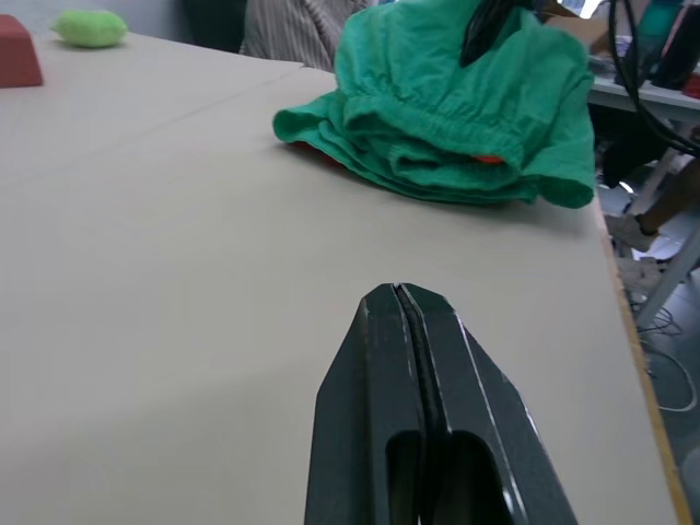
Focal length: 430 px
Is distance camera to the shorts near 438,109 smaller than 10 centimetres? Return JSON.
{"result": false}
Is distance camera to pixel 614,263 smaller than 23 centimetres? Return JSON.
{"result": false}
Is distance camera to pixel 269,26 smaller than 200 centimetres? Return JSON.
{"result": true}
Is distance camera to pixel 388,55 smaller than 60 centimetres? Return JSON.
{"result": true}
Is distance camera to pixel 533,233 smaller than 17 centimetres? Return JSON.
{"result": false}
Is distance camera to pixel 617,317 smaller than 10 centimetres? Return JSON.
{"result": false}
